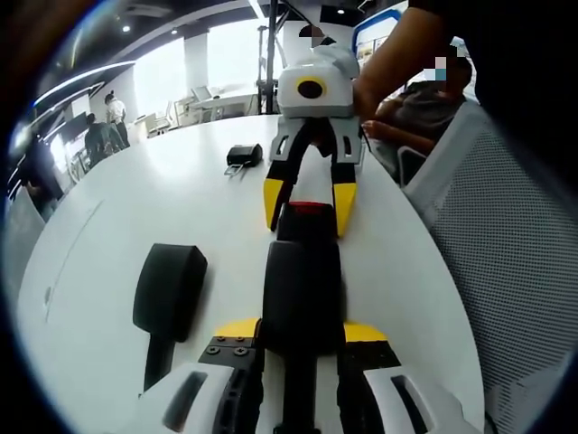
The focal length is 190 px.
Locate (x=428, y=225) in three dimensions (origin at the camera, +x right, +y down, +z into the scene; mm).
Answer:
(173, -7, 211)

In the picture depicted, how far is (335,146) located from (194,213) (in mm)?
174

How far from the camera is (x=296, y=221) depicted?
0.155 m

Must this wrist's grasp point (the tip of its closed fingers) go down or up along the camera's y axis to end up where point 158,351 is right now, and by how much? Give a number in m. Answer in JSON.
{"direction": "down", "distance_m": 0.030}

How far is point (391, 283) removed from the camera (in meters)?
0.145

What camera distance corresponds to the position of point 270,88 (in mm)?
712

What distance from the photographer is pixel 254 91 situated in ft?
4.907

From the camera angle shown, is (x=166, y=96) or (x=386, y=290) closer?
(x=386, y=290)

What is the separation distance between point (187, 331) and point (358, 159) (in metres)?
0.208

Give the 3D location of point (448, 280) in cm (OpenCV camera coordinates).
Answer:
(15.0, 4.9, 14.3)

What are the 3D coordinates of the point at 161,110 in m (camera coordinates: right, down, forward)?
(-2.553, -2.248, 2.340)

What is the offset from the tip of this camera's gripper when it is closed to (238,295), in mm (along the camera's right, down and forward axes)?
(-49, -9, 21)

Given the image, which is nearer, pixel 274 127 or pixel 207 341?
pixel 207 341

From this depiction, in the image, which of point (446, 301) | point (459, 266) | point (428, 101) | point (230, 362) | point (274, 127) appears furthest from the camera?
point (428, 101)

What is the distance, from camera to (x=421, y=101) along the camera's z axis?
57.7 centimetres

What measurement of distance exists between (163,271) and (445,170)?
32.0 cm

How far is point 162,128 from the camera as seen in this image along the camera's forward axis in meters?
2.369

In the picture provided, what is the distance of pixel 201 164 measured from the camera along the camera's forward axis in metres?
0.292

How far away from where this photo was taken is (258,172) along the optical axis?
0.866ft

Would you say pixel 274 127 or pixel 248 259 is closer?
pixel 248 259

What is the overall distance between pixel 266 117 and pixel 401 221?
0.512m

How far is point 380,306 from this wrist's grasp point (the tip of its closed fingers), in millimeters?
63

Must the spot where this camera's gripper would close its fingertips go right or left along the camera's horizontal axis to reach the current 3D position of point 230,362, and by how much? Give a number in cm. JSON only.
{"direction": "left", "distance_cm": 3.1}

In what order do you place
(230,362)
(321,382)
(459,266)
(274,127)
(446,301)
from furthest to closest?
(274,127), (459,266), (446,301), (321,382), (230,362)

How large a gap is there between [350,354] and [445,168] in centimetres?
24.7

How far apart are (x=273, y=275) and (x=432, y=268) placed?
0.154m

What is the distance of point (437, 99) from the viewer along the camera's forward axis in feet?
1.682
